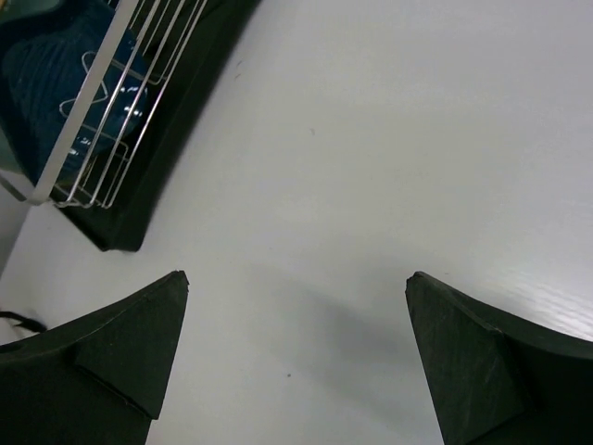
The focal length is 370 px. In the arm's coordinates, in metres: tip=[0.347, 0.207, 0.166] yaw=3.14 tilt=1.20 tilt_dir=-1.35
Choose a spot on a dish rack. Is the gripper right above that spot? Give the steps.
Dish rack: pixel (186, 37)
Spot straight below the gripper: (403, 305)
Error right in the picture ≈ -0.209 m
Error up in the picture ≈ 0.313 m
Picture right, in the arm's axes = (cos(yaw), sin(yaw)) = (cos(3.14), sin(3.14)) = (-1.000, 0.002)
Picture up, in the arm's axes = (-sin(yaw), cos(yaw)) = (-0.002, -1.000)
Move = error right × picture right + error up × picture up = -0.209 × (-1.000, 0.002) + 0.313 × (-0.002, -1.000) = (0.208, -0.313) m
New position = tip + move = (0.347, 0.207) + (0.208, -0.313) = (0.555, -0.106) m
Length of the move = √(0.208² + (-0.313)²) = 0.376 m
Lined up (within 0.02 m)? 0.376 ≥ 0.02, so no
